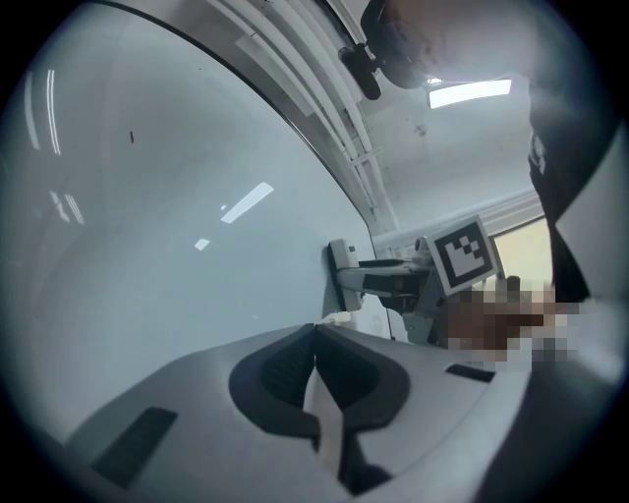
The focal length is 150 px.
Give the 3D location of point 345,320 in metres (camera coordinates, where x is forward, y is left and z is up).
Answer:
(0.237, -0.052, -0.120)

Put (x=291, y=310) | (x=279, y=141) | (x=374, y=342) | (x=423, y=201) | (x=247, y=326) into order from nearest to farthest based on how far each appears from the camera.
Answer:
(x=374, y=342) < (x=247, y=326) < (x=291, y=310) < (x=279, y=141) < (x=423, y=201)

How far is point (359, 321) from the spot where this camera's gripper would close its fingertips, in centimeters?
22.2

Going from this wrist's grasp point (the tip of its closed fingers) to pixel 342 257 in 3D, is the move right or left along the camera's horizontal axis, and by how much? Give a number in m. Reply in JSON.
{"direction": "right", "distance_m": 0.032}

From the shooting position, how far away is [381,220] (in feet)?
7.729

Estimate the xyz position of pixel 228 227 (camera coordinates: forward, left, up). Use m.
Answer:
(0.108, 0.069, 0.019)

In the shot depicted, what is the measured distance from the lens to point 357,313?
29.2 cm

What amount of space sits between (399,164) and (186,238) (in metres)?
3.218

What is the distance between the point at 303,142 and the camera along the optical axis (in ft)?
1.000

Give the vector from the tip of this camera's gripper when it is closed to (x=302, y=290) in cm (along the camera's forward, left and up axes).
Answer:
(5.5, 2.3, 0.8)

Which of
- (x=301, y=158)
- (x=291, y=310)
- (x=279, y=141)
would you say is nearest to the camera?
(x=291, y=310)

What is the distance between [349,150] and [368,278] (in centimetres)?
173.2

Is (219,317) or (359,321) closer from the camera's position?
(219,317)

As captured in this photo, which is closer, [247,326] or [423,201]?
[247,326]

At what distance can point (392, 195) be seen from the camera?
7.945ft

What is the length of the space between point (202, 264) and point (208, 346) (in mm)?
52

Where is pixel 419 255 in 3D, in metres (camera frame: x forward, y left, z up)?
(0.164, -0.131, -0.007)

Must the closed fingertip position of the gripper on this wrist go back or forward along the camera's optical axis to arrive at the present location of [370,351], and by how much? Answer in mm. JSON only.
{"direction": "back", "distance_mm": 48}

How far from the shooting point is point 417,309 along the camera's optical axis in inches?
5.85

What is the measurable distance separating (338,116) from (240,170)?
1527mm

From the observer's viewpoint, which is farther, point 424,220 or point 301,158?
point 424,220

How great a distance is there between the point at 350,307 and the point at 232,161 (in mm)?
247

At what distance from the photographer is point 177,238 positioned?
74mm

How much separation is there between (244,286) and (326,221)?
213 millimetres

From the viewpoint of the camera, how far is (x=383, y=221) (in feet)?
7.640

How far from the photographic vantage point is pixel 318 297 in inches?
7.49

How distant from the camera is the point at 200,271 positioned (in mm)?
82
